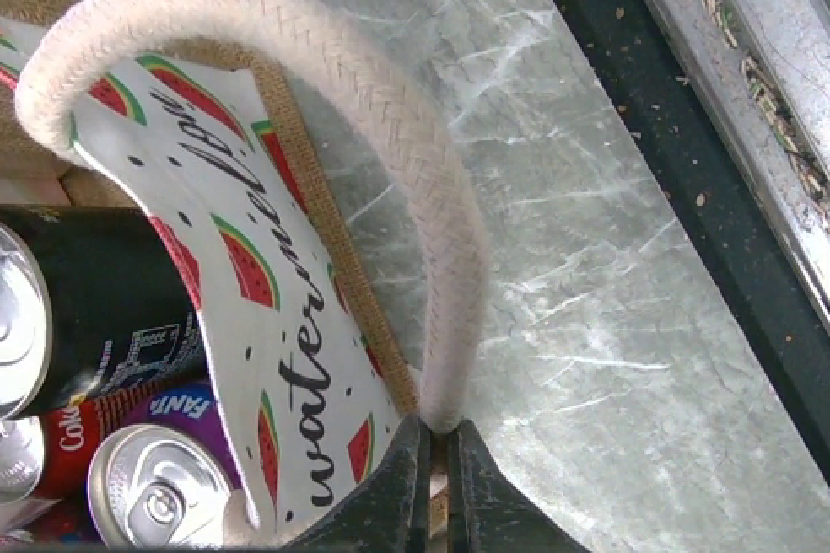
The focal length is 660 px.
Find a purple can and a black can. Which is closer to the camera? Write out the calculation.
Purple can: at (161, 474), depth ≈ 19.7 cm
Black can: at (49, 309), depth ≈ 15.4 cm
Compare the depths: 15.4 < 19.7
Closer: black can
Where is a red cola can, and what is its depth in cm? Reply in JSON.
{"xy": [34, 457], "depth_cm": 20.9}
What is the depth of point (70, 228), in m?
0.167
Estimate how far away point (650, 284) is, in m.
0.258
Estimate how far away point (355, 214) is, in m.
0.285
